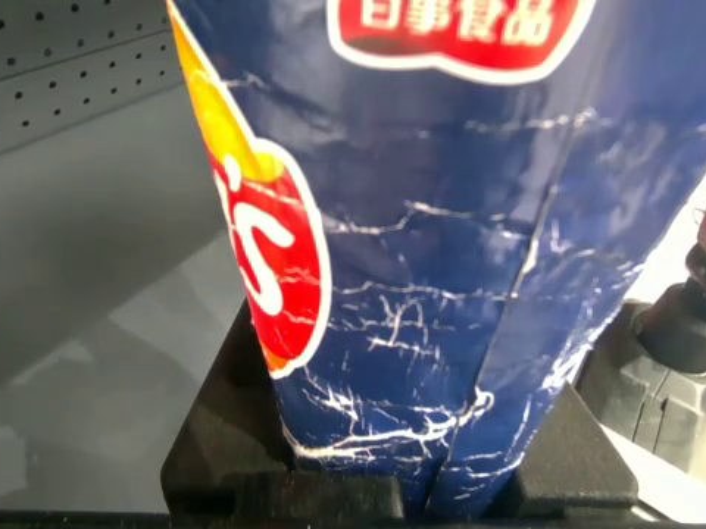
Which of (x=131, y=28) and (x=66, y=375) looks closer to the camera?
(x=66, y=375)

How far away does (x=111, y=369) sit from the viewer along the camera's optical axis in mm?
270

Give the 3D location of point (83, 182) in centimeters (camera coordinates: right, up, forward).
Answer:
(-19.2, 5.8, 33.8)

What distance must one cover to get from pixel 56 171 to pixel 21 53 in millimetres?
77

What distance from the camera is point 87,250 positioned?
0.309 metres

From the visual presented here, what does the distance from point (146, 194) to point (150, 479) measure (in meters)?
0.202

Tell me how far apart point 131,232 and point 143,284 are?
4.3 cm

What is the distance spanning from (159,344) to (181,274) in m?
0.055

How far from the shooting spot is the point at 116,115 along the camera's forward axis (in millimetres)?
388

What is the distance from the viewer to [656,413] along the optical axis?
37.4 cm

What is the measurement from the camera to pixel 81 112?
364mm

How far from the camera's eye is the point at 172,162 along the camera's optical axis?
38.3 cm

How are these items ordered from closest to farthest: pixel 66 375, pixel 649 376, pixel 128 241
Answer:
pixel 66 375 → pixel 128 241 → pixel 649 376

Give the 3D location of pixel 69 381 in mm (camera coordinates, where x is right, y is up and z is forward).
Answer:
(-155, -64, 258)

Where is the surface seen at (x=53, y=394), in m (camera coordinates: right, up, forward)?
(-0.160, -0.070, 0.251)

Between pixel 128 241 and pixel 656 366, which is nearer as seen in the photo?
pixel 128 241

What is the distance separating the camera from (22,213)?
0.306m

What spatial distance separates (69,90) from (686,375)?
52.7 centimetres

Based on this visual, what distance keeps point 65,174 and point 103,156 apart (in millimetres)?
32

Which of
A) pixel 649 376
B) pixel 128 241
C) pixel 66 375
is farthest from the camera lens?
pixel 649 376

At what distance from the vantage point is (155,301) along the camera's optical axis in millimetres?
306

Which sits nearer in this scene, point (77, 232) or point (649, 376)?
point (77, 232)

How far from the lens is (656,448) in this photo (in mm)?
352
